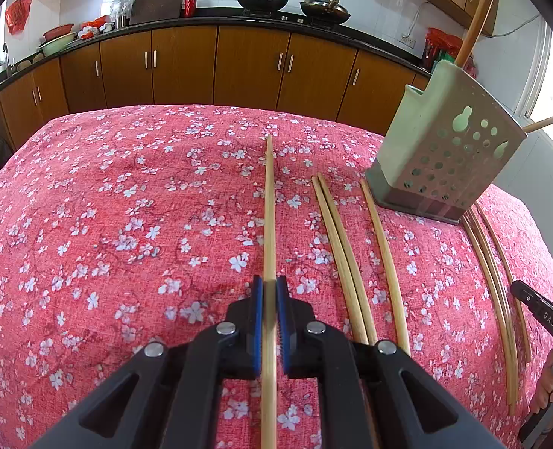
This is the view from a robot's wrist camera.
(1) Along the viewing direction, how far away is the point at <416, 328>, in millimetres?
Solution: Around 123 millimetres
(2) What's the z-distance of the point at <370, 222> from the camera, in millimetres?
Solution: Around 178 millimetres
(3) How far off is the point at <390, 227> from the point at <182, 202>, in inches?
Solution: Around 6.5 inches
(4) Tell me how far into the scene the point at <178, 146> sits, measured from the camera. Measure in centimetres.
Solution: Around 19.2 centimetres
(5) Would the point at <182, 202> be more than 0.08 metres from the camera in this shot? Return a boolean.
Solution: True
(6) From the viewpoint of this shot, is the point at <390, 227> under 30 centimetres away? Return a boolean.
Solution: True
